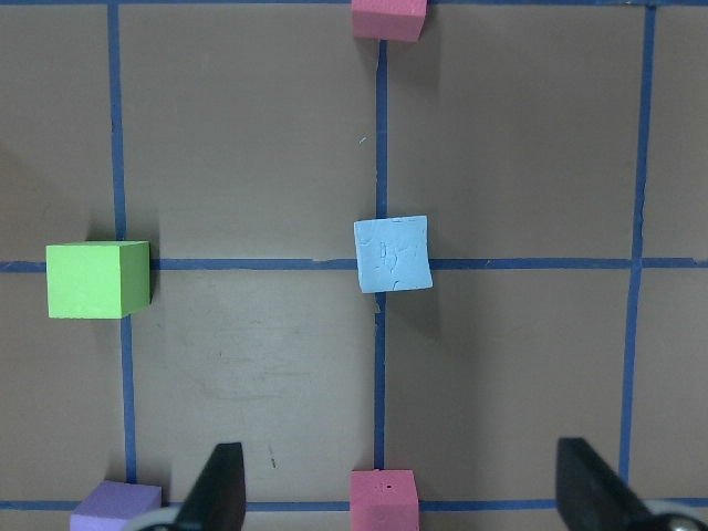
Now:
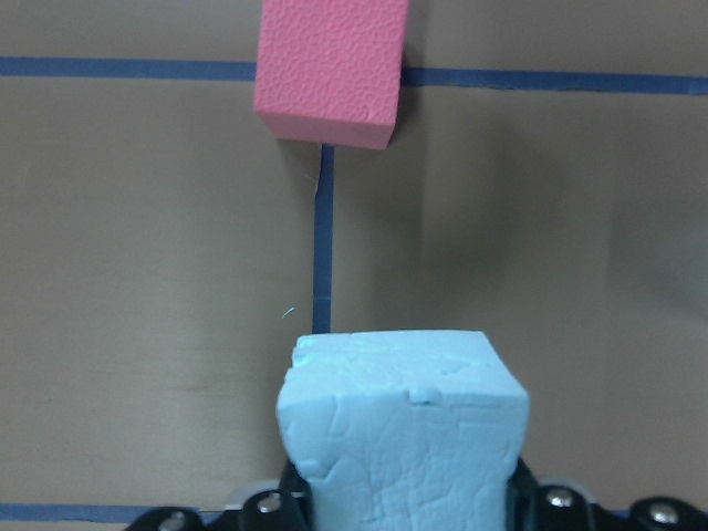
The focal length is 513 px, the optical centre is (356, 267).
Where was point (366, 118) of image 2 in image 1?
[411, 13]
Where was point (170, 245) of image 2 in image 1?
[293, 102]
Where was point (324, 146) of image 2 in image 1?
[381, 40]
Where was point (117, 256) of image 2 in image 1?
[262, 109]
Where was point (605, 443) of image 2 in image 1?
[550, 216]
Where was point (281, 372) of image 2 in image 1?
[358, 177]
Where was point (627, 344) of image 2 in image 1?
[562, 155]
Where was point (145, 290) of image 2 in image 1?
[278, 130]
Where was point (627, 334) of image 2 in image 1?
[562, 149]
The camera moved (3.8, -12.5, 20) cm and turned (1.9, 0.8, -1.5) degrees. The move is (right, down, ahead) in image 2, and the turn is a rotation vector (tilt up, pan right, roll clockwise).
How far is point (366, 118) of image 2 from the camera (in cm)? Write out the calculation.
Match in image 1: (411, 13)
Lens distortion: small
Corrected for the turn = (411, 13) rotated by (-1.9, -0.8, 1.5) degrees = (409, 36)
Shift in y = 36 − 118 = -82 px
Pixels from centre = 36 − 267 = -231 px
Depth = (focal length × move down − pixels from centre × move ahead) / shift = (513 × (-12.5) − (-231) × 20) / (-82) = (-6412.5 − (-4620)) / (-82) = -1792.5 / (-82) = 21.9 cm
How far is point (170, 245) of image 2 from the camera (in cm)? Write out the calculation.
Match in image 1: (293, 102)
Lens distortion: small
Corrected for the turn = (293, 102) rotated by (-1.9, -0.8, 1.5) degrees = (290, 119)
Shift in y = 119 − 245 = -126 px
Pixels from centre = 119 − 267 = -148 px
Depth = (focal length × move down − pixels from centre × move ahead) / shift = (513 × (-12.5) − (-148) × 20) / (-126) = (-6412.5 − (-2960)) / (-126) = -3452.5 / (-126) = 27.4 cm
